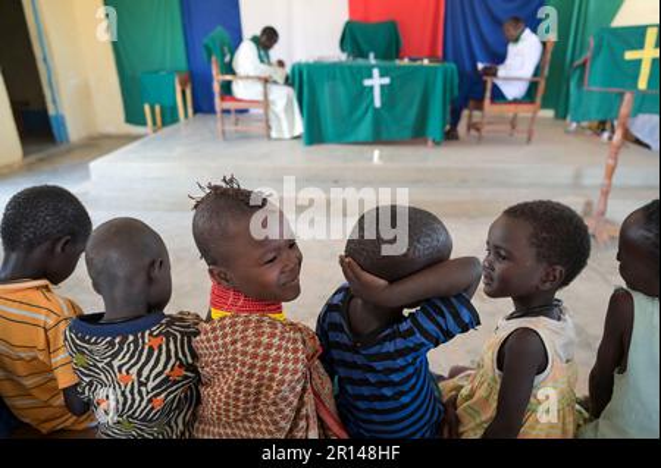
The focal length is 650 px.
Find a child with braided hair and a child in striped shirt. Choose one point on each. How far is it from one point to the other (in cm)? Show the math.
Child with braided hair: at (254, 326), depth: about 122.8 cm
Child in striped shirt: at (394, 335), depth: about 128.9 cm
Gap across the image: about 27.2 cm
Depth gap = 128.9 - 122.8 = 6.1 cm
Total distance = sqrt(gap across the image^2 + depth gap^2) = sqrt(27.2^2 + 6.1^2) = 27.9 cm
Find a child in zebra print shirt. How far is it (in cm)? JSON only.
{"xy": [135, 339], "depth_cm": 133.3}
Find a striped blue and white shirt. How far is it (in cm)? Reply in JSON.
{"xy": [389, 366], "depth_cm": 131.6}
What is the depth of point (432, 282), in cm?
120.6
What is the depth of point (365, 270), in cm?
123.0
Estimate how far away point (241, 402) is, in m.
1.250
